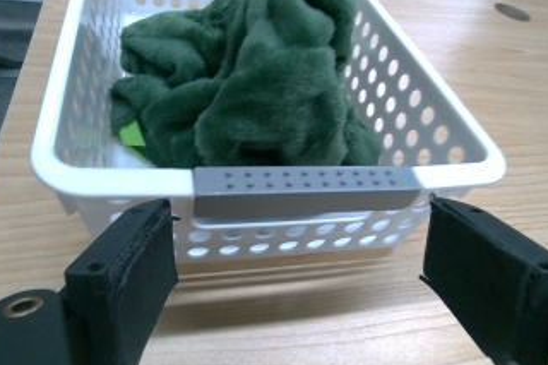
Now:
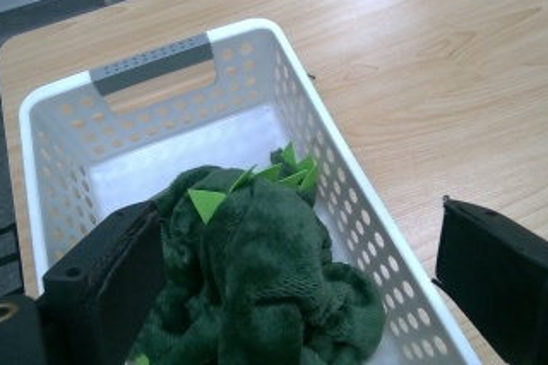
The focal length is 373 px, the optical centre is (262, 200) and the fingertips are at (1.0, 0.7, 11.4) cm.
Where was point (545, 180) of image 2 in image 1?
[523, 141]
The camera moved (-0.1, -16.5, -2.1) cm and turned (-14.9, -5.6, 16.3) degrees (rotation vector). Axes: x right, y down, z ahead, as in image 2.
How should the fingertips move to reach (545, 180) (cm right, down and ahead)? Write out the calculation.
In image 1: (523, 141)
Lens distortion: small
Corrected for the turn = (523, 141) rotated by (14.9, 5.6, -16.3) degrees = (568, -68)
Parallax in y = -68 - 180 = -248 px
Pixels from centre = -68 - 200 = -268 px
Depth = (focal length × move down - pixels from centre × move ahead) / parallax = (373 × (-16.5) - (-268) × (-2.1)) / (-248) = (-6154.5 - 562.8) / (-248) = -6717.3 / (-248) = 27.1 cm
Right of the camera ≈ 20.8 cm
Down from the camera ≈ -1.5 cm
Offset = (right, down, depth) - fingertips = (20.8, -1.5, 27.1) - (1.0, 0.7, 11.4) = (19.8, -2.2, 15.7) cm
Is that point where the fingertips would close? no
